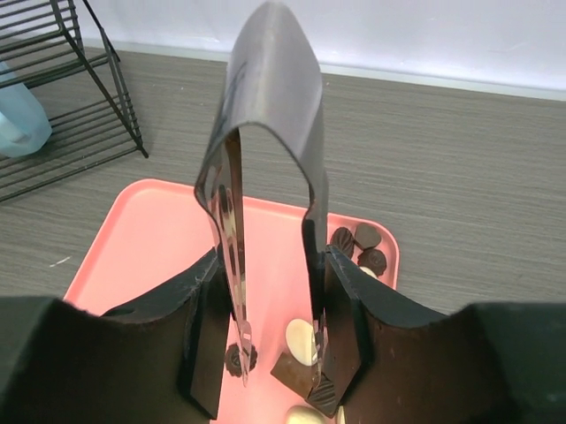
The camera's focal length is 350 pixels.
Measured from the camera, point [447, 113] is 43 cm away.
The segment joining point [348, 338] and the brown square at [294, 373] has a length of 23 cm.
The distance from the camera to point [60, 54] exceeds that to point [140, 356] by 44 cm.
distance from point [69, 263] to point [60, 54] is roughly 33 cm
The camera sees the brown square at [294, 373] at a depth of 29 cm.
